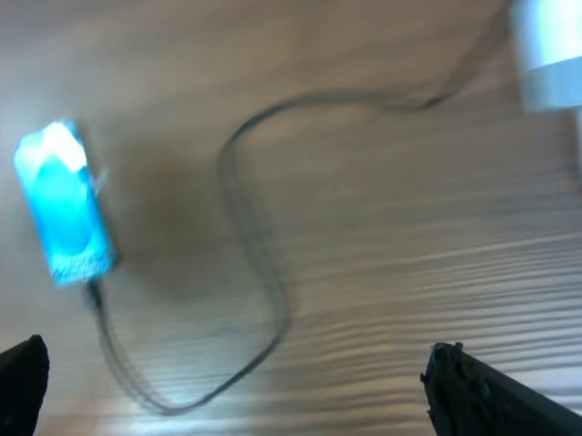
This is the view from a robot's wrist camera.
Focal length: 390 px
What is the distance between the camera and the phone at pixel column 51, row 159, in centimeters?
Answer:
37.8
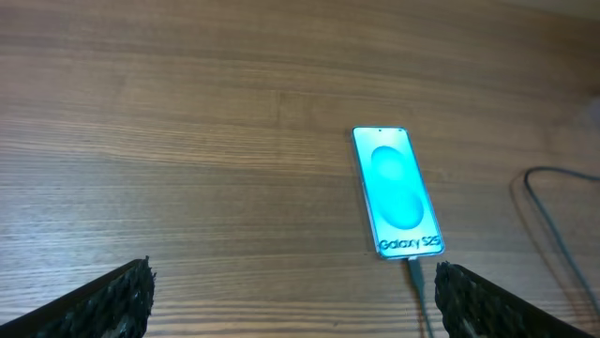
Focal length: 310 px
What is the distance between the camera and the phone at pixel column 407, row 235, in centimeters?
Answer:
29.5
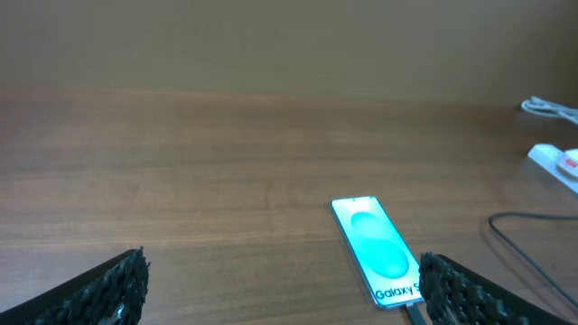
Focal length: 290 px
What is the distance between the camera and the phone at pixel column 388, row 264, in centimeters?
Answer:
32.2
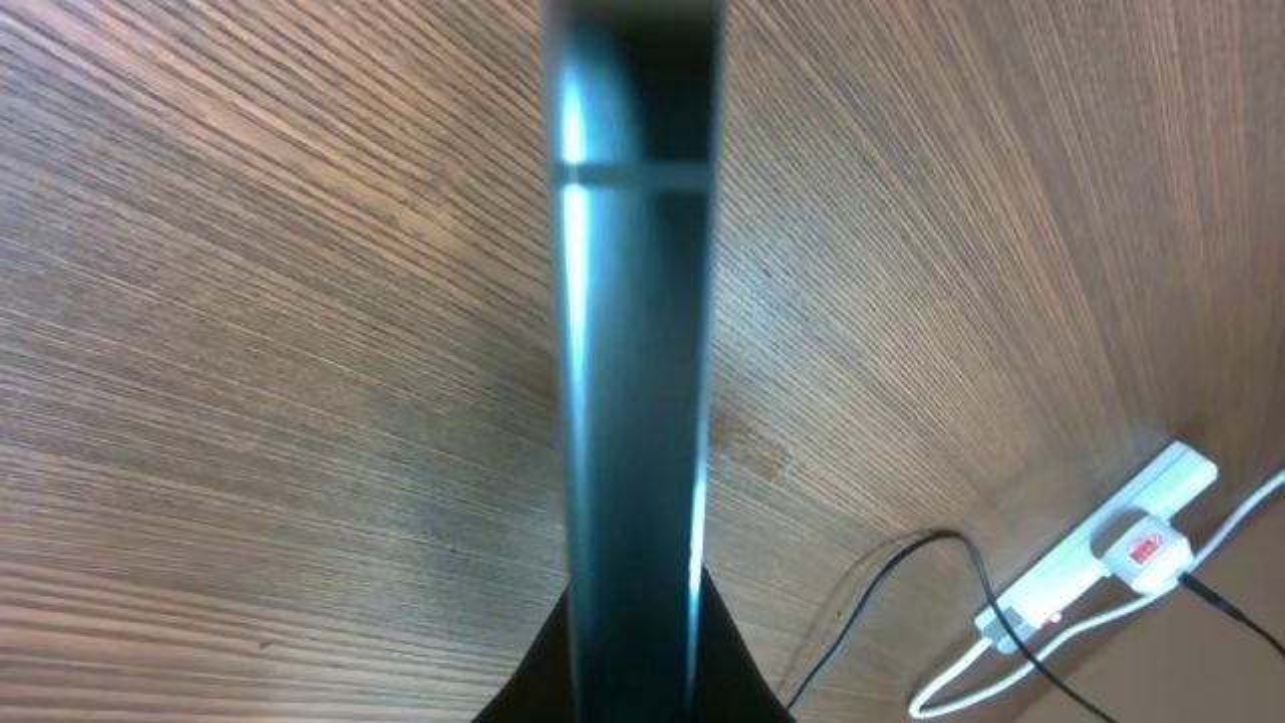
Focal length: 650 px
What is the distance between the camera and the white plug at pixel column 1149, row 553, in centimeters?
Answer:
44.7
